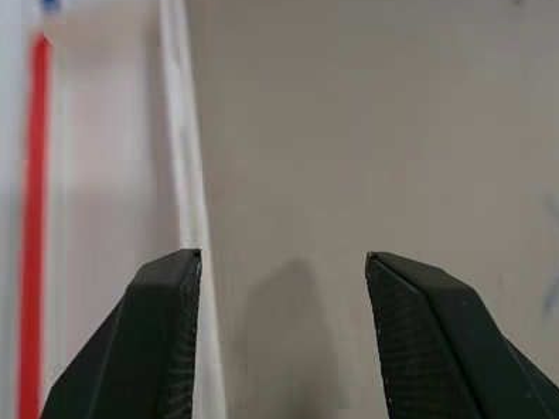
please estimate depth for the surface at (99, 331)
Use centimeters. Return JSON.
Answer:
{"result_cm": 7.0}
Please report the distance between the lens and the surface at (119, 123). Use centimeters. Return JSON.
Answer:
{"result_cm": 14.9}
Given the surface at (136, 142) and the surface at (388, 404), return the one farther from the camera. Return JSON.
Answer:
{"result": "surface at (136, 142)"}
So how far away from us is the surface at (77, 381) in this picture in centimeters? Return JSON.
Answer:
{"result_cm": 6.4}
Given the surface at (378, 323) and the surface at (136, 194), return the one closer to the camera. Return JSON.
Answer:
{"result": "surface at (378, 323)"}
Between the surface at (136, 194) and the surface at (378, 323), how far is it in centimeters? Return JSON.
Answer:
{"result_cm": 6.8}
If you measured straight from the surface at (388, 404) to the surface at (77, 381) with a ruler, what would you get in centimeters? Return JSON.
Answer:
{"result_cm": 5.7}
